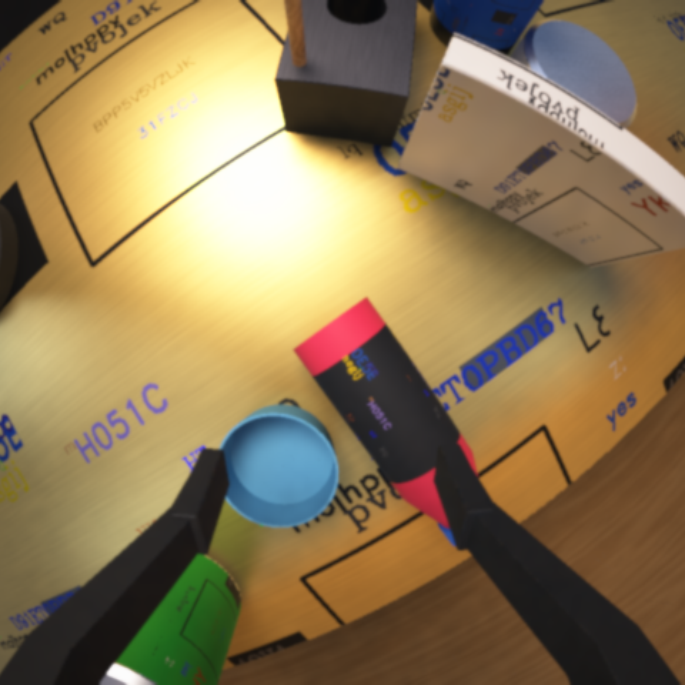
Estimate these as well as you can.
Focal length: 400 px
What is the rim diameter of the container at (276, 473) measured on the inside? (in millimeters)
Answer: 56
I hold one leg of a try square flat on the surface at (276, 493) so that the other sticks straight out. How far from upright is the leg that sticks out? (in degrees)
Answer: 0
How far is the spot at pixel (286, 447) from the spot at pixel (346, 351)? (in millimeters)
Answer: 70
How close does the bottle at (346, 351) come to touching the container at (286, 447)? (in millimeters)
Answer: 11
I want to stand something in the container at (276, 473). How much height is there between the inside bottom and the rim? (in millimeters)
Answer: 23
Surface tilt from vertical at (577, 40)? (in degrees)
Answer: 90
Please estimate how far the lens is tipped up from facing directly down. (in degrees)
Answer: 3
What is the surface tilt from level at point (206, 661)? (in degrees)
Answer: 90
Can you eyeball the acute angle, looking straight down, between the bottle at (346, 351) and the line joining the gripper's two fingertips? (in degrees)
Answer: 55
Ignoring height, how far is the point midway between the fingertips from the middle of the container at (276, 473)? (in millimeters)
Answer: 35
